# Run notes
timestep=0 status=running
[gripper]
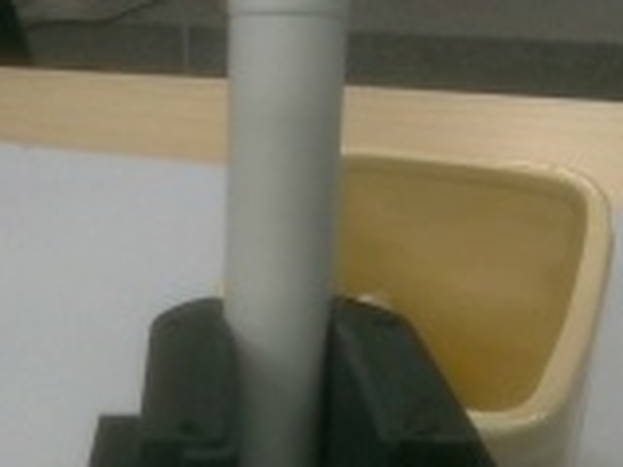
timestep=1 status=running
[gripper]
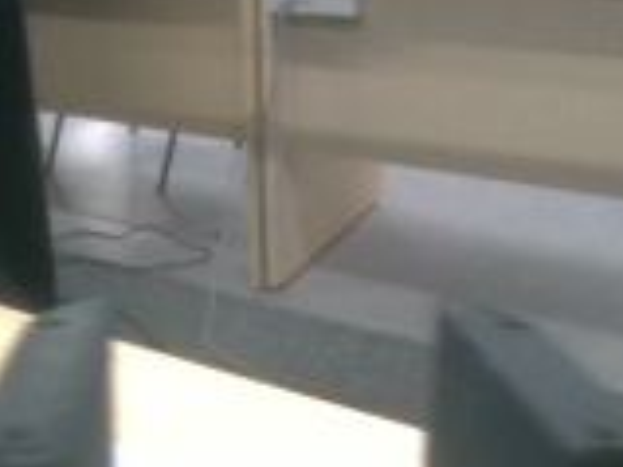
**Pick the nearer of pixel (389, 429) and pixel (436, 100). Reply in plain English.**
Closer: pixel (389, 429)

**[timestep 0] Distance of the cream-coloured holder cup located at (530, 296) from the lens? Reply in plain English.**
It's about 9.8 inches away.

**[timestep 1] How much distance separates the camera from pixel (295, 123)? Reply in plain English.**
Roughly 69.6 inches from the viewpoint.

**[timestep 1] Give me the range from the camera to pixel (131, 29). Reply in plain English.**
Estimated at 71.2 inches.

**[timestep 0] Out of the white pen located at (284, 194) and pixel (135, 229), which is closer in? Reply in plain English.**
The white pen located at (284, 194), by the look of it.

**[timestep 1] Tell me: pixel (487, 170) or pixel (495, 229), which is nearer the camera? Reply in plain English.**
pixel (487, 170)

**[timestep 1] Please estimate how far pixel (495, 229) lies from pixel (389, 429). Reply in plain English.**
Just about 72.2 inches.

